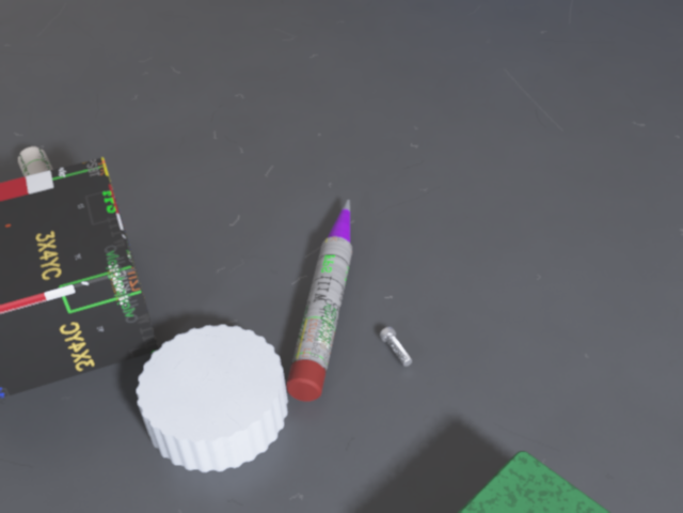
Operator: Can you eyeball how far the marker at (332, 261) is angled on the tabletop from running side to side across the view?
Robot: 81 degrees
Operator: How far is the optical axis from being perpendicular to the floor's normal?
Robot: 44 degrees
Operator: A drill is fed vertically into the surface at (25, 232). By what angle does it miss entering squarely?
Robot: 0 degrees
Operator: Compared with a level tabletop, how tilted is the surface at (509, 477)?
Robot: 0 degrees
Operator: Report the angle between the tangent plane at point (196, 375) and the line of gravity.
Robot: 90 degrees
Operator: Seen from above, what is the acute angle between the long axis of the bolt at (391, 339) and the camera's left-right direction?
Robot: 64 degrees
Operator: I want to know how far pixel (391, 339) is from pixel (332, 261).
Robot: 4.5 cm
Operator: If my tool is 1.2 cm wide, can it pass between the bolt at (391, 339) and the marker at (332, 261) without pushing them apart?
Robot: yep
